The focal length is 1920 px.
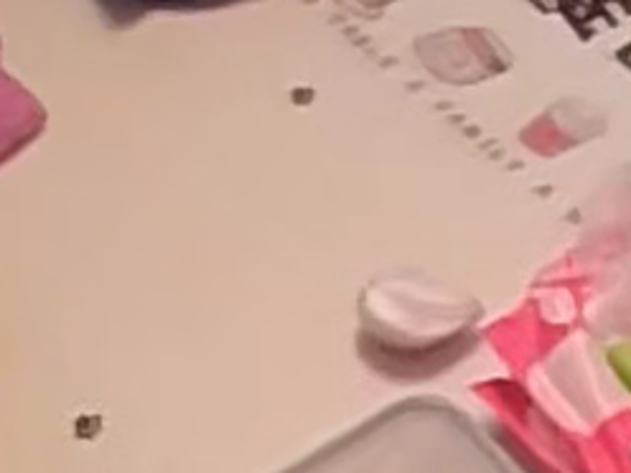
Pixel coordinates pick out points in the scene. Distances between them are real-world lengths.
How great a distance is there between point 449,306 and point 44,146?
230 mm

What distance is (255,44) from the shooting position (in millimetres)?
1021

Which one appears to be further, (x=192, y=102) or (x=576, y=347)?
(x=192, y=102)

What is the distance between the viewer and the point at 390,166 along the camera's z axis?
98.4cm

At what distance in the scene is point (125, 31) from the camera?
1.018 metres

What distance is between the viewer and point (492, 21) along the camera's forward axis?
1.045 m

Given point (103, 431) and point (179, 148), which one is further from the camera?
point (179, 148)

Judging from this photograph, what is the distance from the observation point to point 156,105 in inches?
39.25

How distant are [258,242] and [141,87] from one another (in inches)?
4.56

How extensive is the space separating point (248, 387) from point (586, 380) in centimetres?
15.5

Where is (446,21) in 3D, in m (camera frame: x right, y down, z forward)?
(0.072, -0.118, 1.049)

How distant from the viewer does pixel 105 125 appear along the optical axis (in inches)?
38.80

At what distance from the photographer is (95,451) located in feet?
2.803

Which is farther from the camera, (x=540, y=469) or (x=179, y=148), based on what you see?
(x=179, y=148)

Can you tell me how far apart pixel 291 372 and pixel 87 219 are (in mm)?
139

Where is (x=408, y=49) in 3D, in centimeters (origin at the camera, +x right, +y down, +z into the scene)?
(5.0, -10.1, 103.2)

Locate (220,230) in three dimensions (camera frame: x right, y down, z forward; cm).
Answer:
(-4.7, -0.3, 95.5)

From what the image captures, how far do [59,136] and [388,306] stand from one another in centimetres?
20.8

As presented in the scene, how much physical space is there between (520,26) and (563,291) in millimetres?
244

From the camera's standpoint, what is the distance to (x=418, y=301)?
0.875 metres

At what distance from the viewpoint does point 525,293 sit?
85.2 centimetres
